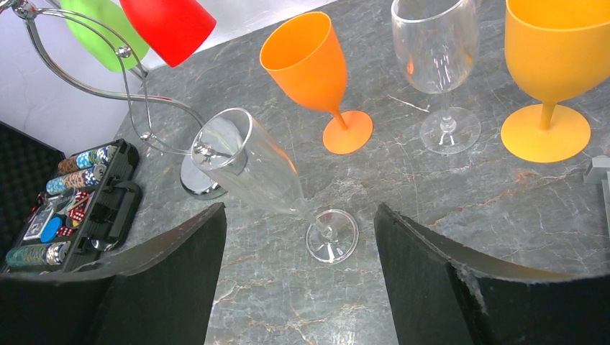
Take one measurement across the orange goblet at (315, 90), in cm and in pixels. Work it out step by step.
Actual span ~ 18.2 cm
Edges: (287, 20), (341, 153)
Span in the image = sqrt((341 - 287)**2 + (153 - 20)**2) = 144 px
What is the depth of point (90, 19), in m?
0.390
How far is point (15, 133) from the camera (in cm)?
65.4
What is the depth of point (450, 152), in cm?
36.0
